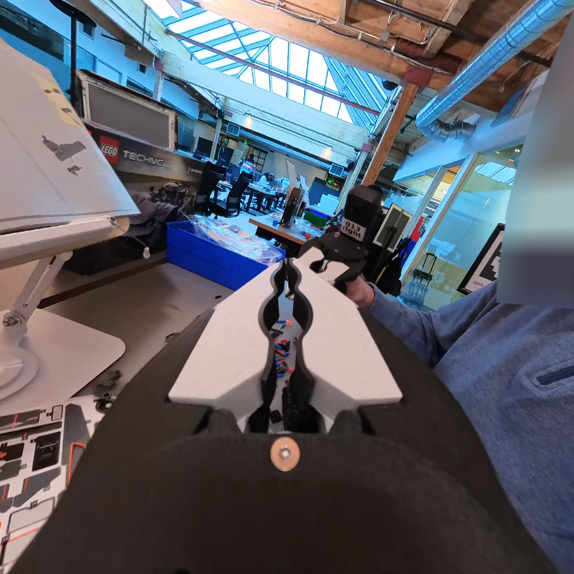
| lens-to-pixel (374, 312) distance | 41.9cm |
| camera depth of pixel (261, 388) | 7.0cm |
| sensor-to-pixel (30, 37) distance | 441.6cm |
